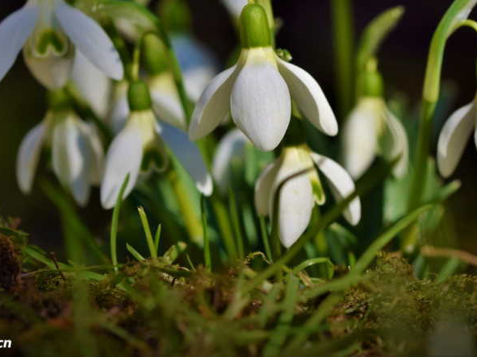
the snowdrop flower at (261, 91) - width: 2.6cm
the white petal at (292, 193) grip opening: 0.9cm
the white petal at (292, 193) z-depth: 25.6cm
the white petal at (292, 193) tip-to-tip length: 2.1cm
